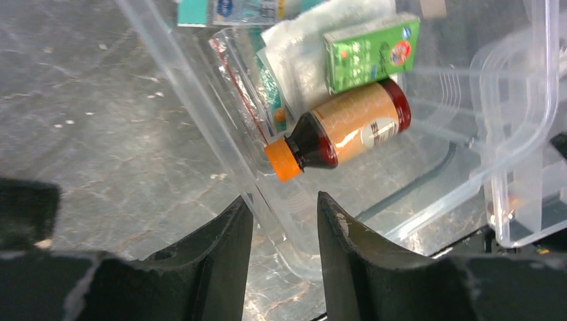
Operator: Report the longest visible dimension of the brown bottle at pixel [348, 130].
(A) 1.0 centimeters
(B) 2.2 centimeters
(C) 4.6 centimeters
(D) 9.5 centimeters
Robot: D
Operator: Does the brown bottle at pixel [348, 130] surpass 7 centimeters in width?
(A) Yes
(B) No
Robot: B
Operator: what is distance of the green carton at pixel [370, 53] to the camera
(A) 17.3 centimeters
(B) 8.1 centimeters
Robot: A
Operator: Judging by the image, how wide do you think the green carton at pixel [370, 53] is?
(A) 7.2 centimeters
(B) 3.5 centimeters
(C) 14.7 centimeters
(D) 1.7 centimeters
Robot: B
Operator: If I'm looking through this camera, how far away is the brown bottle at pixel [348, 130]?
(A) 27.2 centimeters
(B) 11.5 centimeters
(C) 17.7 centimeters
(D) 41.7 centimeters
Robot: C
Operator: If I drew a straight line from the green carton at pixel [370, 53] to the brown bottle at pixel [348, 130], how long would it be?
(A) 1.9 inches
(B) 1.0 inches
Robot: A
